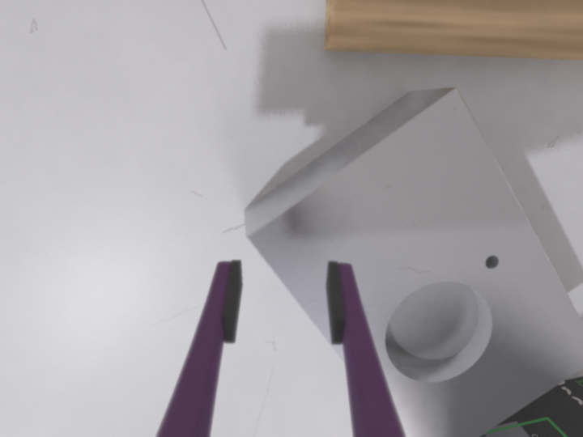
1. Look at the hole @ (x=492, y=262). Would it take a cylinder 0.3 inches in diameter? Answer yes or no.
No.
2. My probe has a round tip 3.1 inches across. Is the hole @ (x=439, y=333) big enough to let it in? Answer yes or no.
No.
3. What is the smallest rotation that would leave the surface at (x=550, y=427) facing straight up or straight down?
90°.
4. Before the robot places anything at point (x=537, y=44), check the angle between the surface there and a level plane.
0°.
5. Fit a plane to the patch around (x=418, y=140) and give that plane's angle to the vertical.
90°.
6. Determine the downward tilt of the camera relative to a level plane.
74°.
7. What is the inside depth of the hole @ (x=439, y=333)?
0.3 inches.
